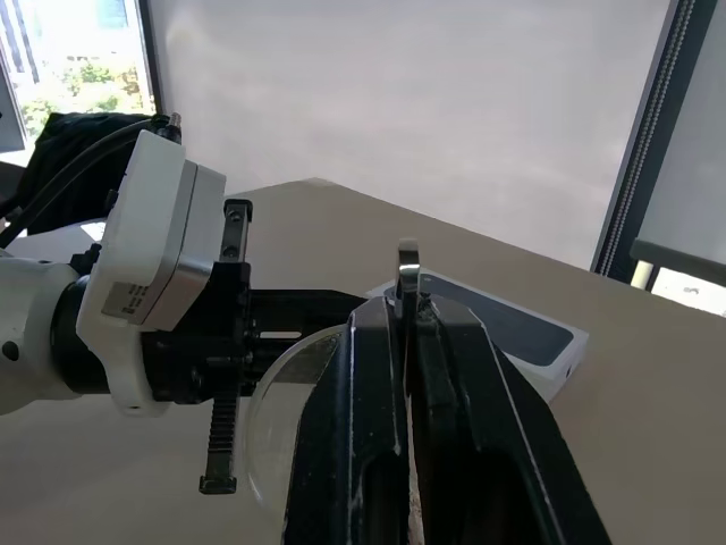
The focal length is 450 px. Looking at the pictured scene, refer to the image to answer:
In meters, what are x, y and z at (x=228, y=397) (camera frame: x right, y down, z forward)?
(-0.050, 0.049, 0.175)

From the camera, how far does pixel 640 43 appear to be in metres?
0.626

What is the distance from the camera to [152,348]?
0.164m

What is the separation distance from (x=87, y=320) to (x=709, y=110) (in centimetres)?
73.3

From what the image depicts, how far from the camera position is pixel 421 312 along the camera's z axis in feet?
0.265

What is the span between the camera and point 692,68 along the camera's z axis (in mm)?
576

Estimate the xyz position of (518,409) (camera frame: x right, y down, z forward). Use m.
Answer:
(0.022, 0.019, 0.062)

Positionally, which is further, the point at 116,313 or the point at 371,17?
the point at 371,17

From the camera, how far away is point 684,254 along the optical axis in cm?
67.3

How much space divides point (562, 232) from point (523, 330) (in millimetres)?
469

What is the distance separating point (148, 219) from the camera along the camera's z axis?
12.9cm

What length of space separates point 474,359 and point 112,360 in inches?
5.54

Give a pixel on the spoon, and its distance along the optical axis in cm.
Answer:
[407,274], 8.1 cm

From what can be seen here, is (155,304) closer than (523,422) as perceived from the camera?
No

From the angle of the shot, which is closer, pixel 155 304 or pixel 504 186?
pixel 155 304

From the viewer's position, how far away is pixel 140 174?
0.132 metres

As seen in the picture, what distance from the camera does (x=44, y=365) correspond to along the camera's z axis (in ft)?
0.589

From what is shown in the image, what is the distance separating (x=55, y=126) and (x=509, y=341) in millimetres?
1057
